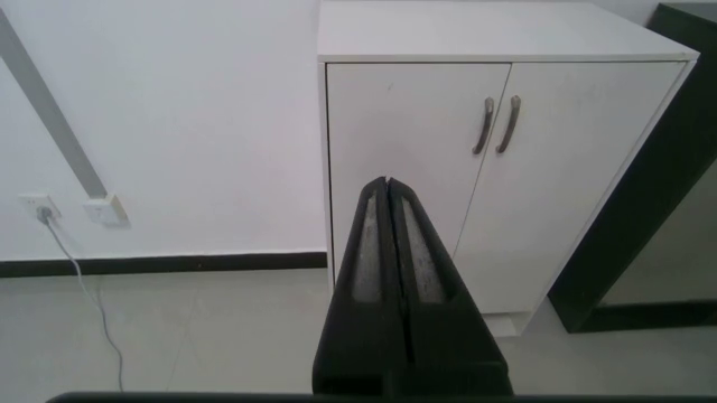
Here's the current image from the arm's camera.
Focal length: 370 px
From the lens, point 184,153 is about 35.4 in away.
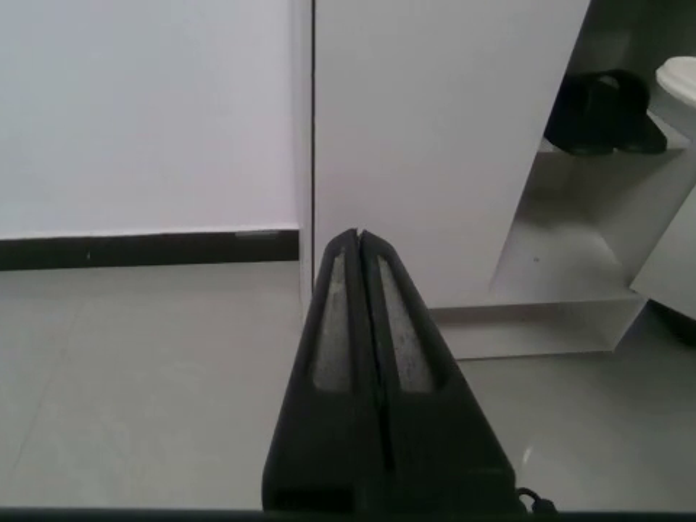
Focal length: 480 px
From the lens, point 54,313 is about 33.5 in away.
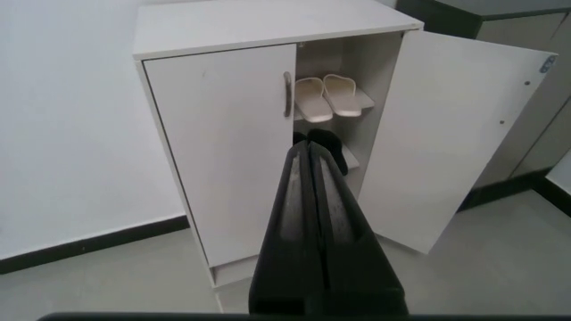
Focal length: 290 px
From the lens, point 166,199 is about 41.1 in away.
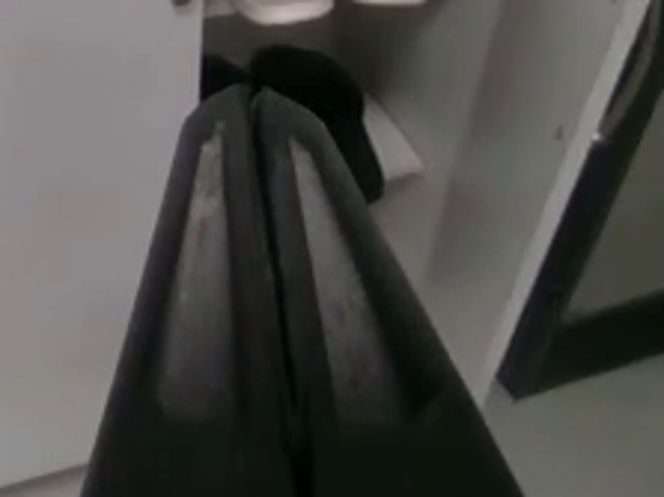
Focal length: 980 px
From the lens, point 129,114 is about 24.7 in away.
